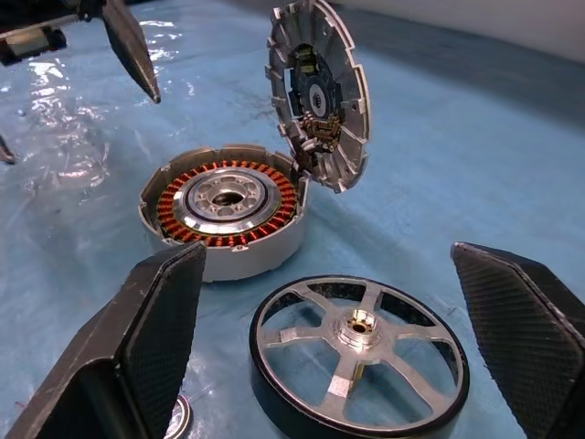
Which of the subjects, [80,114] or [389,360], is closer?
[389,360]

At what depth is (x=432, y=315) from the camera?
158 mm

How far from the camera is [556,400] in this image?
6.3 centimetres

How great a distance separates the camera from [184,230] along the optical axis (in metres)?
0.185

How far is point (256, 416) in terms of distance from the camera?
14.5 cm

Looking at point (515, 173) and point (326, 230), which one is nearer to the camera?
point (326, 230)

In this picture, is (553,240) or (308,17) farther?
(553,240)

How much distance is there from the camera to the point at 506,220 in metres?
0.231

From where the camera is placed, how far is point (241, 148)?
9.12 inches

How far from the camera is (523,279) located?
0.074 m

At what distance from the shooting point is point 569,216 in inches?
9.32

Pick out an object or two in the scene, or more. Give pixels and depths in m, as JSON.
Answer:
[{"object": "rotor", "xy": [357, 356], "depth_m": 0.131}]

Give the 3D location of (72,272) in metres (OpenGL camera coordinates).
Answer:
(-0.120, -0.028, -0.199)

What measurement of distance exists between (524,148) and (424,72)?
178mm

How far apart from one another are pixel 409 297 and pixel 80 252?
7.22 inches

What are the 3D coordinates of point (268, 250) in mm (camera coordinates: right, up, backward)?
(-10, -14, -180)

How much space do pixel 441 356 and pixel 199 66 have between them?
1.353 feet

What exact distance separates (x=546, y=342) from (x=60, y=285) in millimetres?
211
